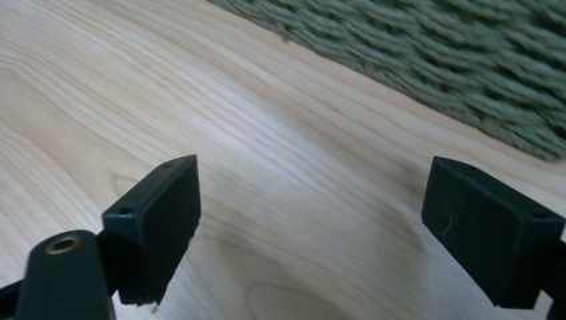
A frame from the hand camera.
Quick one: depth of the surface at <523, 151> in m? 0.12
How much distance separates the camera from the surface at <251, 34> in m? 0.16
Distance of the surface at <114, 94> from the lens in m? 0.15
Depth of the surface at <278, 24> from the viewer in m? 0.15
What's the camera's distance to the surface at <405, 127> in m? 0.13
Measure the straight-line distance from the surface at <405, 127> to the surface at <278, 262>. [m] 0.08
